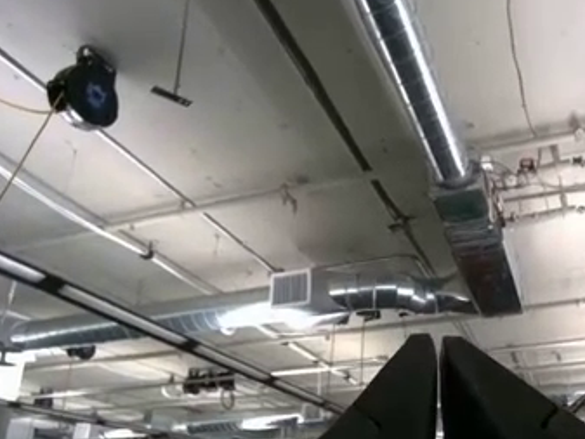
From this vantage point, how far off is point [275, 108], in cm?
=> 264.6cm
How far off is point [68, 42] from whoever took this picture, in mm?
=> 2440mm
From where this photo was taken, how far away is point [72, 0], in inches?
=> 89.2in
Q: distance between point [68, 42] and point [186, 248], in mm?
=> 1555mm
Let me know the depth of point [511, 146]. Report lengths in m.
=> 2.644m
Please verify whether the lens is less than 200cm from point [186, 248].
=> no
